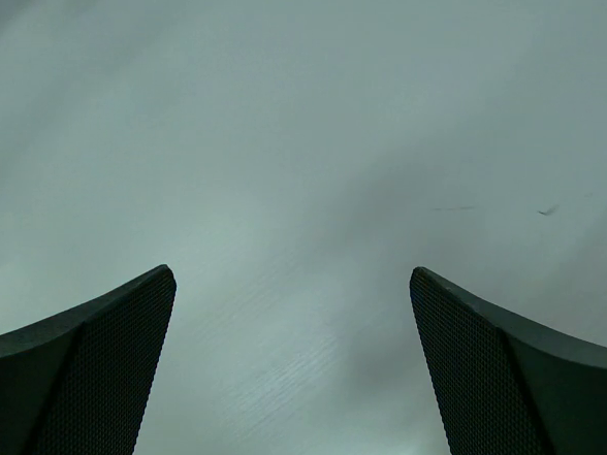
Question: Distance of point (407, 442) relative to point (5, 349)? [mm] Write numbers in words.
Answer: two hundred eighty-six millimetres

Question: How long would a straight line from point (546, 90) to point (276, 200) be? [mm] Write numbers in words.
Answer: two hundred forty-three millimetres

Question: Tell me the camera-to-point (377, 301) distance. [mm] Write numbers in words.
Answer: three hundred twenty-one millimetres

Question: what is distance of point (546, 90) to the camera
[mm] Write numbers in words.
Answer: three hundred thirty-one millimetres

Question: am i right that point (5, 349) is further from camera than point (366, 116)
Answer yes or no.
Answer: no

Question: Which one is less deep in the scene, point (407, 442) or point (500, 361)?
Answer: point (500, 361)

